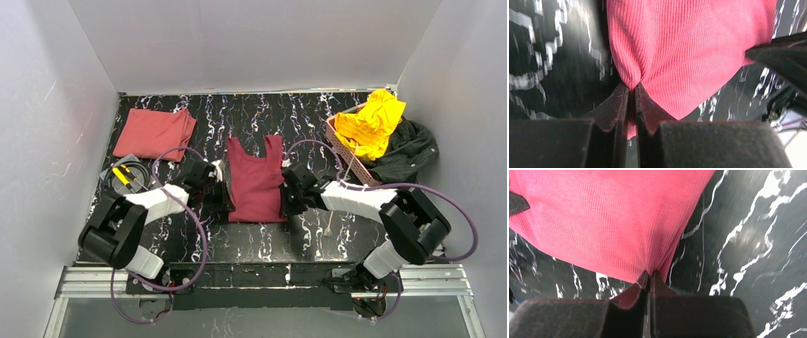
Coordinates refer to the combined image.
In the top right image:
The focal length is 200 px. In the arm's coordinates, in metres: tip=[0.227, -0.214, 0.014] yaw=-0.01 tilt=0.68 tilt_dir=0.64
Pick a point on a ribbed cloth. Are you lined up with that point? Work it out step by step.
Ribbed cloth: at (686, 17)
Where the gripper would land, going straight down: (628, 81)
Offset right in the image ≈ 0.044 m
Offset up in the image ≈ 0.045 m
Image right, in the arm's axes = (cos(yaw), sin(yaw)) = (cos(-0.01), sin(-0.01)) = (1.000, -0.010)
Image up, in the arm's axes = (-sin(yaw), cos(yaw)) = (0.010, 1.000)
Move = offset right × image right + offset up × image up = 0.044 × (1.000, -0.010) + 0.045 × (0.010, 1.000) = (0.044, 0.045) m
Target = tip + move = (0.227, -0.214) + (0.044, 0.045) = (0.271, -0.169) m
Length of the move = √(0.044² + 0.045²) = 0.063 m
Lined up (within 0.02 m)? 0.063 ≥ 0.02, so no
